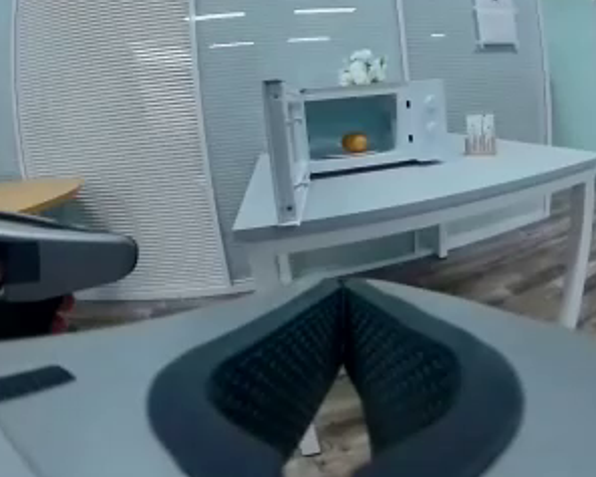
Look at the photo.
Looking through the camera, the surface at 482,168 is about 0.70 m away.
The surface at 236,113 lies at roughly 1.39 m from the camera.
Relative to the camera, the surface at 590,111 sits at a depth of 1.59 m.
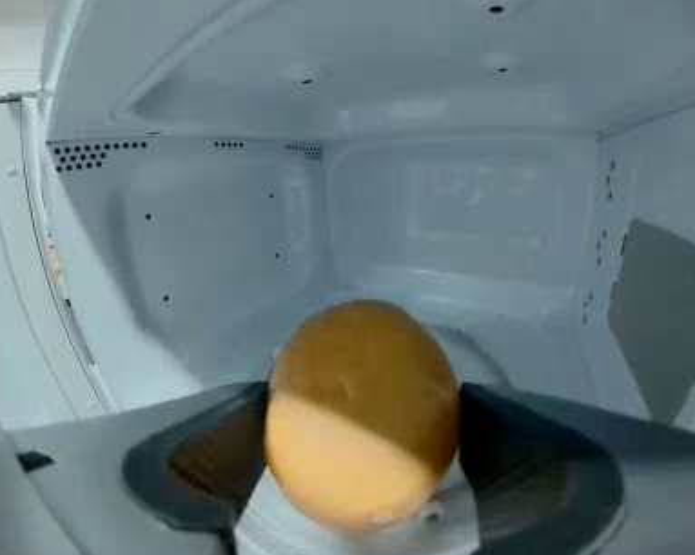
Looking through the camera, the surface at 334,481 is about 0.07 m away.
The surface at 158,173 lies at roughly 0.16 m from the camera.
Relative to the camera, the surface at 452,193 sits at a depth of 0.25 m.
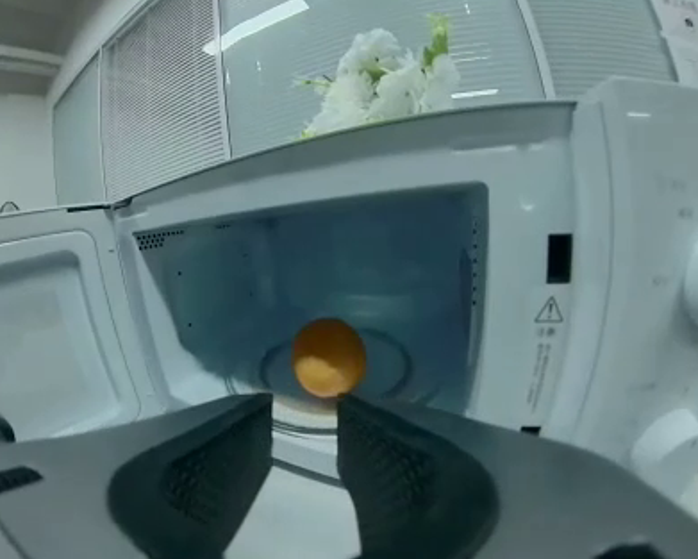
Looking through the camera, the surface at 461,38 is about 0.60 m away.
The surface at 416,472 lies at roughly 0.07 m from the camera.
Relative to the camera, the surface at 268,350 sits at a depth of 0.34 m.
